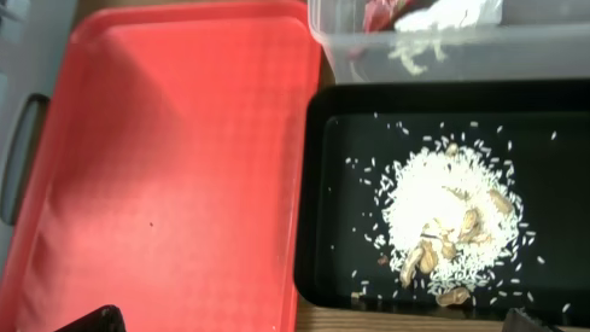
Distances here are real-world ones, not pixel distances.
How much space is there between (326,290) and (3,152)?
0.353 metres

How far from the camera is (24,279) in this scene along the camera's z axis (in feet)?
1.309

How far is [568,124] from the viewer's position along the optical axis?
1.059 ft

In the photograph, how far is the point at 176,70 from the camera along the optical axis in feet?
1.429

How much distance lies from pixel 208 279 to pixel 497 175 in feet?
0.884

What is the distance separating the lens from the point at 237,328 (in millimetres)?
335

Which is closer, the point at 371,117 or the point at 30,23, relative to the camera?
the point at 371,117

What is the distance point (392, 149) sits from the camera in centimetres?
35.2

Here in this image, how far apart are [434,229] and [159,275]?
252 millimetres

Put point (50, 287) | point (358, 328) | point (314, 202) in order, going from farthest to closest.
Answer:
point (50, 287)
point (314, 202)
point (358, 328)

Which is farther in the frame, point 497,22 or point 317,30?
point 497,22

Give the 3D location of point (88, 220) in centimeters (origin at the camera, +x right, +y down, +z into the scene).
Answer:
(-20.9, 5.5, 40.3)

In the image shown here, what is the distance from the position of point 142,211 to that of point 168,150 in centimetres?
6.7

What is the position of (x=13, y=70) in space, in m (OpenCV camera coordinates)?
(-0.293, -0.099, 0.423)

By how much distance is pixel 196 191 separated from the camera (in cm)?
38.5

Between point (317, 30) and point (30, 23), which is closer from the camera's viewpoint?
point (317, 30)

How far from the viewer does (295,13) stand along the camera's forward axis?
416 mm

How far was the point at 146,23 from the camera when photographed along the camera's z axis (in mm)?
463

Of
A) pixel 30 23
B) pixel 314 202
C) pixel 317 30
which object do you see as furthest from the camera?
pixel 30 23

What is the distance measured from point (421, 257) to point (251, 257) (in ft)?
0.486

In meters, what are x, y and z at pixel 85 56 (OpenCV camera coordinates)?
(-0.244, -0.127, 0.469)

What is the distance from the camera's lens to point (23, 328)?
0.383m

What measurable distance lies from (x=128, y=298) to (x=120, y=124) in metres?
0.182
